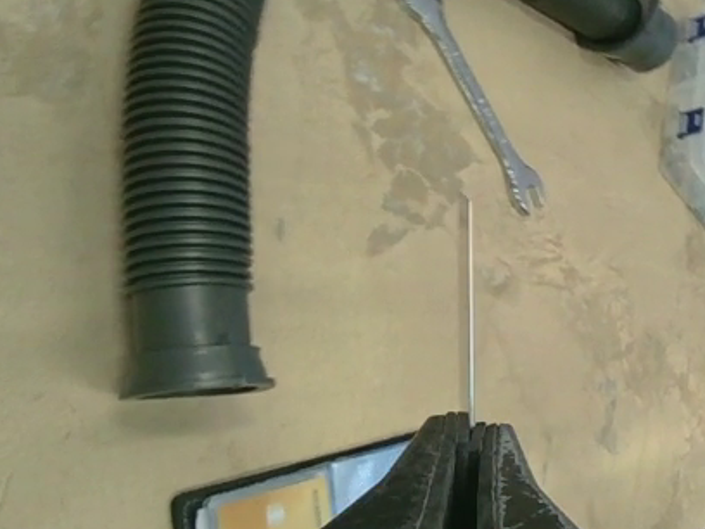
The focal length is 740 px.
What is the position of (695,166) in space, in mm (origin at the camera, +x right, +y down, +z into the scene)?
(304, -89, 621)

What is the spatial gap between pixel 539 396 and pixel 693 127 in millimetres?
325

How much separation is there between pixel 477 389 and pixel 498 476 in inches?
13.18

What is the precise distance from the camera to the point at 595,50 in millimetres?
562

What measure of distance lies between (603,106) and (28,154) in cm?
43.7

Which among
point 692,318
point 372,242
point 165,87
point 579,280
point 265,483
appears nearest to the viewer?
point 165,87

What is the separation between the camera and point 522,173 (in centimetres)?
49.1

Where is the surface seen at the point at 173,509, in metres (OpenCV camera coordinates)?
(-0.068, 0.096, 0.306)

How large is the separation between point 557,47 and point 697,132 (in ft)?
0.582

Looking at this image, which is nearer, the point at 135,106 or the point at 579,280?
the point at 135,106

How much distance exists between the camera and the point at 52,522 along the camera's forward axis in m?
0.280

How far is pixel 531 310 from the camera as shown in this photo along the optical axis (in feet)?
1.570

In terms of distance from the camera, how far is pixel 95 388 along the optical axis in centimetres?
29.8

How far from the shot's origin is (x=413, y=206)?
424 millimetres

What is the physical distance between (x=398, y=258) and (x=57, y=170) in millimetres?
171

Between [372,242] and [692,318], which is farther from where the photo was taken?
[692,318]

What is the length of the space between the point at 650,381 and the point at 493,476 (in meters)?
0.521

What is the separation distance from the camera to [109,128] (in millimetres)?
320

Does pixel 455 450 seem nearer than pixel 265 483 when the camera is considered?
Yes

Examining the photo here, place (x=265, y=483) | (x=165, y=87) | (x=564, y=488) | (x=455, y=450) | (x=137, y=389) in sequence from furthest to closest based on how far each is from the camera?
(x=564, y=488) > (x=265, y=483) > (x=165, y=87) > (x=137, y=389) > (x=455, y=450)

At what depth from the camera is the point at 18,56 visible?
11.95 inches

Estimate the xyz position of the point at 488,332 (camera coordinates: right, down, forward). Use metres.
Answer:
(0.083, 0.042, 0.447)

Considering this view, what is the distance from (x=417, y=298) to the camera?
41.3 cm
